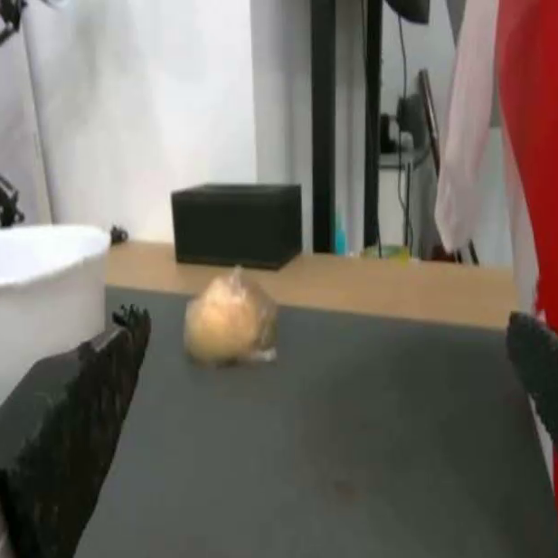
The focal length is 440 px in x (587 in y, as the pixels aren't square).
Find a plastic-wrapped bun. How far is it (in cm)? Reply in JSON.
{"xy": [230, 326], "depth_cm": 43.2}
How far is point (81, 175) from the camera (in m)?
0.986
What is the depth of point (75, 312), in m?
0.406
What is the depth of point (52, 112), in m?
0.974
